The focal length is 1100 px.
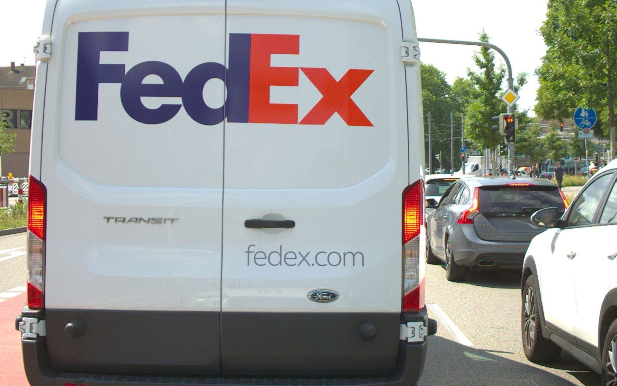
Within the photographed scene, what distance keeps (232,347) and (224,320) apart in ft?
0.43

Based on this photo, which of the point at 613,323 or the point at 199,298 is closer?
the point at 199,298

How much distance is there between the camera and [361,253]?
5.18 meters

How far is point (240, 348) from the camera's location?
16.7 feet

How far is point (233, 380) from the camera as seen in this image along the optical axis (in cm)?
509

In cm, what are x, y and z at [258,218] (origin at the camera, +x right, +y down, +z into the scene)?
(-22, 14, 514)

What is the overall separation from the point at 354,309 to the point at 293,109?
98 centimetres

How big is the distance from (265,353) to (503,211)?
985cm

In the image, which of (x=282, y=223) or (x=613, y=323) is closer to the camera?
(x=282, y=223)

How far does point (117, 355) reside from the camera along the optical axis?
16.9ft

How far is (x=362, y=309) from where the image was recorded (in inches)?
203

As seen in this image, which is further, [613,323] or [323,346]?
[613,323]

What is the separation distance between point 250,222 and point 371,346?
31.6 inches

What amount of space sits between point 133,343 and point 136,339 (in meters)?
0.11

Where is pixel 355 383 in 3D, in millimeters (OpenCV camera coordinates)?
(226, 895, 5096)

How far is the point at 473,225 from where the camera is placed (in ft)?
47.9

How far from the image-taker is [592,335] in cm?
709

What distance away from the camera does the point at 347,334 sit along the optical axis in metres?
5.09

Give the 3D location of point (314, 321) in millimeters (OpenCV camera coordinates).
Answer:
(38, 608, 5094)

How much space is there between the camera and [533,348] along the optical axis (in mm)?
8938

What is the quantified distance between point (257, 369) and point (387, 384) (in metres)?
0.61
